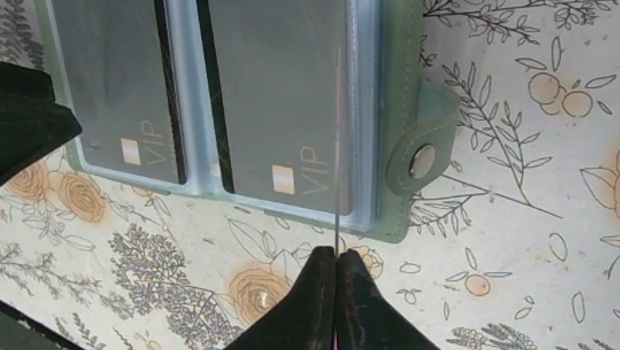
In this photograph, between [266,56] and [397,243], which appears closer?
[266,56]

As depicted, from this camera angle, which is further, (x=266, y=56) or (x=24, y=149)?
(x=24, y=149)

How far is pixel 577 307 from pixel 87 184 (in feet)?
0.718

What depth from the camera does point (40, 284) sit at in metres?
0.338

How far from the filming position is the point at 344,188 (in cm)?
19.6

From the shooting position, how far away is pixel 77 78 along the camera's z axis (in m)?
0.238

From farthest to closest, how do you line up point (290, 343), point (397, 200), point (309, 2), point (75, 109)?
1. point (75, 109)
2. point (397, 200)
3. point (309, 2)
4. point (290, 343)

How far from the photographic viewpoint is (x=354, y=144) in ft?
0.616

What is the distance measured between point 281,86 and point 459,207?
0.073 m

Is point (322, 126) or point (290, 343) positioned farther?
point (322, 126)

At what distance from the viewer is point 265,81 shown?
0.627ft

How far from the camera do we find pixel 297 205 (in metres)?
0.209

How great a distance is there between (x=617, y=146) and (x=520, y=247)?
0.047 m

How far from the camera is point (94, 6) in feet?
0.715

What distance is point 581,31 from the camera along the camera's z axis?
157mm

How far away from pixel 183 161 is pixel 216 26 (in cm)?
6.1

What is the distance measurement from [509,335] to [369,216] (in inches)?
2.79

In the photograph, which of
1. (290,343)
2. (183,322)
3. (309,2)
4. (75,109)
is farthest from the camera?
(183,322)

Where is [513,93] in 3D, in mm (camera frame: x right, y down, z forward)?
(62, -25, 173)

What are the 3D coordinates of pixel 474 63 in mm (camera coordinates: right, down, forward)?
(50, -34, 174)

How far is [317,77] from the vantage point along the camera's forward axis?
0.182 m

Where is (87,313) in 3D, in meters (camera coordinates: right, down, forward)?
(-0.124, 0.078, 0.330)

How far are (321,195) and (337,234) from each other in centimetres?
2.8
